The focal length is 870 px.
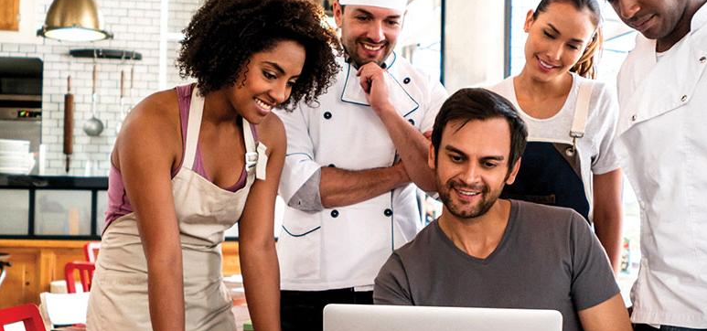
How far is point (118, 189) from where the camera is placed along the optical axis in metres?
1.93

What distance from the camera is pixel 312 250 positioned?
219 cm

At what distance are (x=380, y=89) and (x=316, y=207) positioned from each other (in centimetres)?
33

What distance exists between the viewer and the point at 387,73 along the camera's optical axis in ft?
7.51

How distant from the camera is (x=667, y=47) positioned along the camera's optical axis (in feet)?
5.97

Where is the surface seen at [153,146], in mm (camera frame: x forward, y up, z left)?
(1774, 38, 407)

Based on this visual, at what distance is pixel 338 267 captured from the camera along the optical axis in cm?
218

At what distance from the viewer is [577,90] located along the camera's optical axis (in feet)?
7.38

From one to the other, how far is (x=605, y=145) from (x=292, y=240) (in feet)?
2.76

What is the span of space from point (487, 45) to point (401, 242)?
371cm

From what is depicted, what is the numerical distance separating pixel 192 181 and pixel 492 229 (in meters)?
0.65

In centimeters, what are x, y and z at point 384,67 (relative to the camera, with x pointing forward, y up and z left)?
(229, 26, -8)

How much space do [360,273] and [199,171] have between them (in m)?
0.53

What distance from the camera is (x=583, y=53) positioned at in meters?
2.37

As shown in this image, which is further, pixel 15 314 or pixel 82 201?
pixel 82 201

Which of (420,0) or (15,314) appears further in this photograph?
(420,0)

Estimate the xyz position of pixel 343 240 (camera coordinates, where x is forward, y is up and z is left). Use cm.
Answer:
(218, -19, 3)

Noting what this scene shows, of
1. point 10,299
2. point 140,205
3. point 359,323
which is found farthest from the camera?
point 10,299

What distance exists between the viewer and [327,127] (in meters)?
2.26

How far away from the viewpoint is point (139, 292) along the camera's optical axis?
1931mm

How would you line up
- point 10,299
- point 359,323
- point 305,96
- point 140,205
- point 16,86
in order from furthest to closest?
point 16,86, point 10,299, point 305,96, point 140,205, point 359,323

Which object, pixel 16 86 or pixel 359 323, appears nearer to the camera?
pixel 359 323

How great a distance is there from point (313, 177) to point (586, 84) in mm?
751
